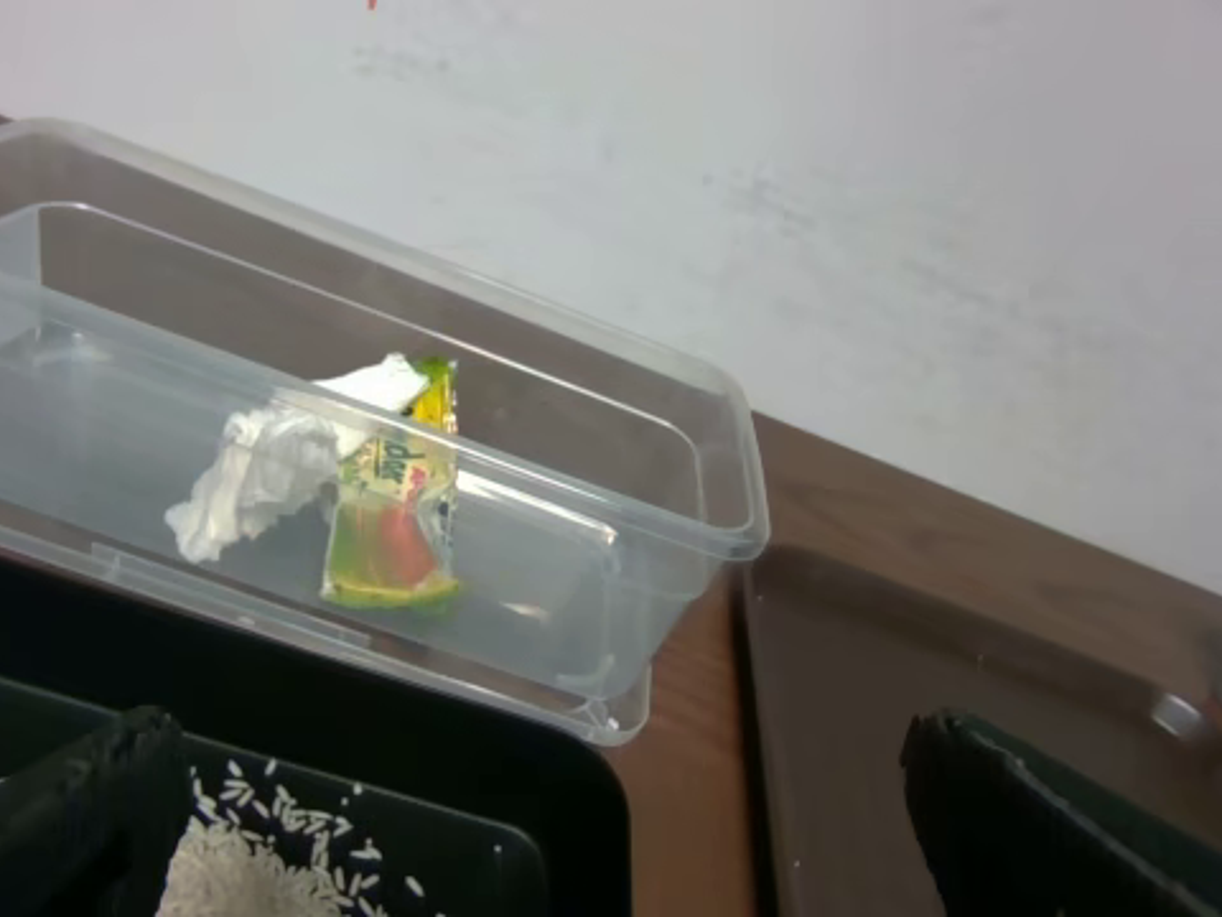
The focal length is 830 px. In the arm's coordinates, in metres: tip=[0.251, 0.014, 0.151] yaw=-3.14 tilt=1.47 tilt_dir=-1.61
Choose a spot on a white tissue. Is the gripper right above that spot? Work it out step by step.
White tissue: pixel (281, 449)
Where the gripper would land: below the image
Error right in the image: about -0.058 m
Error up in the image: about 0.163 m
Image right, in the arm's axes = (cos(yaw), sin(yaw)) = (cos(-3.14), sin(-3.14)) = (-1.000, -0.002)
Image up, in the arm's axes = (-sin(yaw), cos(yaw)) = (0.002, -1.000)
Move = error right * image right + error up * image up = -0.058 * (-1.000, -0.002) + 0.163 * (0.002, -1.000) = (0.058, -0.163) m
New position = tip + move = (0.251, 0.014) + (0.058, -0.163) = (0.309, -0.149) m
Distance to move = sqrt(0.058^2 + (-0.163)^2) = 0.173 m
Lined up (within 0.02 m)? 0.173 >= 0.02, so no
